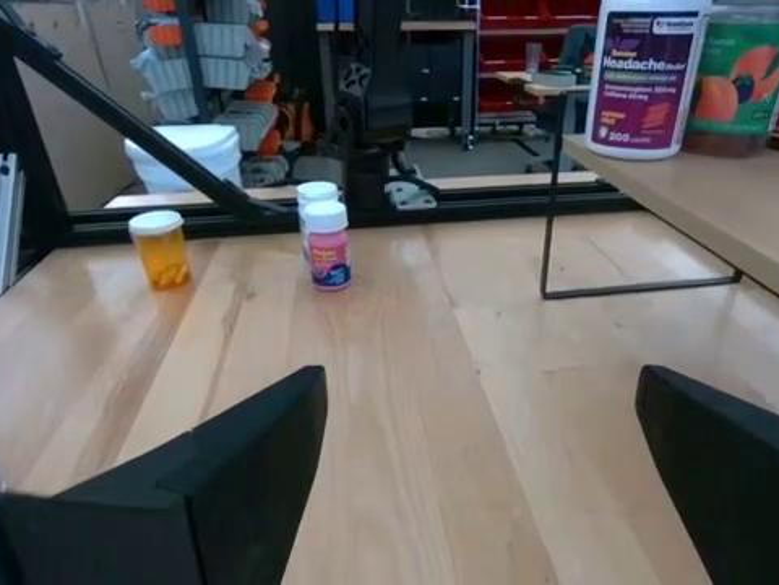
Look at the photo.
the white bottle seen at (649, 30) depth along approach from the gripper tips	25 cm.
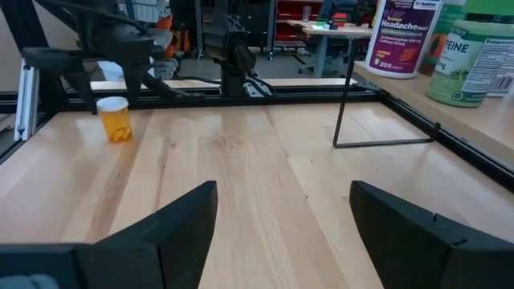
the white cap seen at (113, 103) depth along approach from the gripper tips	31 cm.
